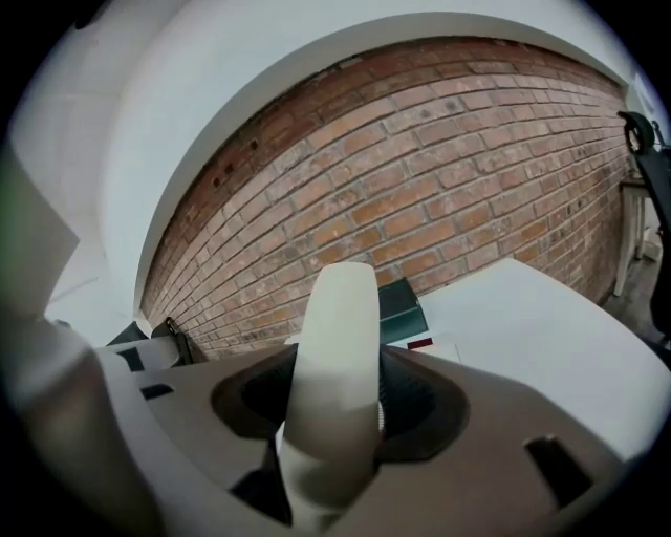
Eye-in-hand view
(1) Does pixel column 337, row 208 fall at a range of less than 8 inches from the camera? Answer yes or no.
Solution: No
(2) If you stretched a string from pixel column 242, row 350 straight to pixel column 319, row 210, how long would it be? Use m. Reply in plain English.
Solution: Measured point to point, pixel column 242, row 350 and pixel column 319, row 210 are 0.810 metres apart.
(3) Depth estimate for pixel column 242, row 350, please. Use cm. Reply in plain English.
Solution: The depth of pixel column 242, row 350 is 70.9 centimetres.
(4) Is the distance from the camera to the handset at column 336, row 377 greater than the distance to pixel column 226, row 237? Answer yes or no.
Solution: No
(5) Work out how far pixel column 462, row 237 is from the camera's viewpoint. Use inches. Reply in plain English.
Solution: Pixel column 462, row 237 lies at roughly 14.0 inches from the camera.
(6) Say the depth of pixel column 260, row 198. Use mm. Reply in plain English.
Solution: Seen from the camera, pixel column 260, row 198 lies at a depth of 427 millimetres.
